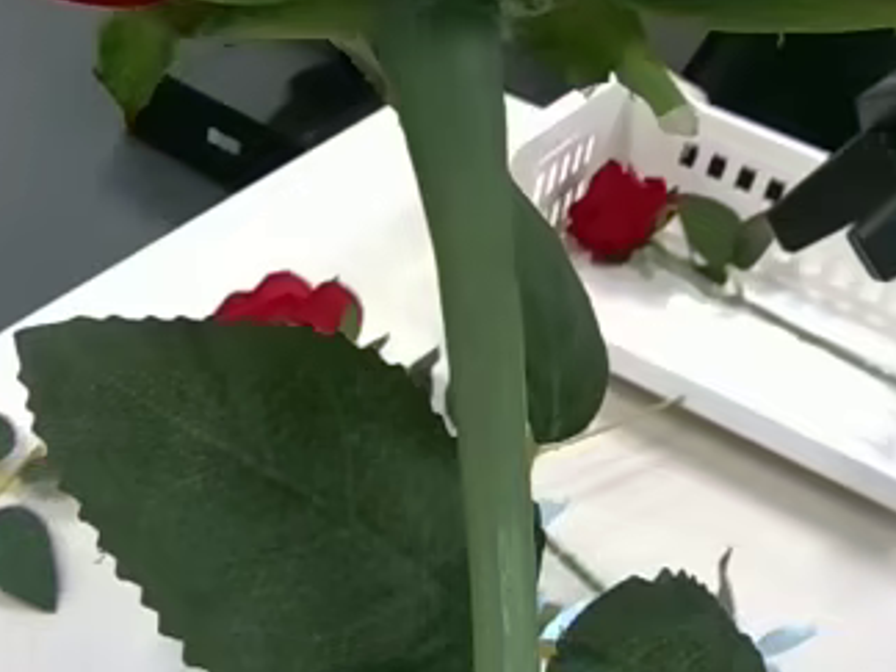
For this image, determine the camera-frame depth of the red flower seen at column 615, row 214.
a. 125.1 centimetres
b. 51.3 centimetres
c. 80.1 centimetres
c

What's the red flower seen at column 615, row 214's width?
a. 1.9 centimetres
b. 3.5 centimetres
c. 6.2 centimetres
c

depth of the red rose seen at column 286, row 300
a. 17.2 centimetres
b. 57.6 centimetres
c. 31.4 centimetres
b

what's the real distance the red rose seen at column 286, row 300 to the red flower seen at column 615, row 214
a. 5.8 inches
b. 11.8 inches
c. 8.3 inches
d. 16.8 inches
b

